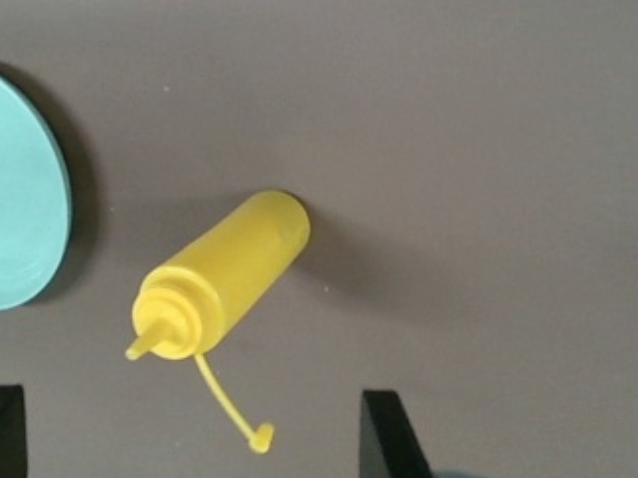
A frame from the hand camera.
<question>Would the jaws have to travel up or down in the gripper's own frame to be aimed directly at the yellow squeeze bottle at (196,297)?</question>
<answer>Down.</answer>
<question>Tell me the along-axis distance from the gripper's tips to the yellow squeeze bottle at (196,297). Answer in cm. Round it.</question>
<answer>Around 20 centimeters.</answer>
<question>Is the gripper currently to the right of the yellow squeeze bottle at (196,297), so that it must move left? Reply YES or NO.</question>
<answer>YES.</answer>
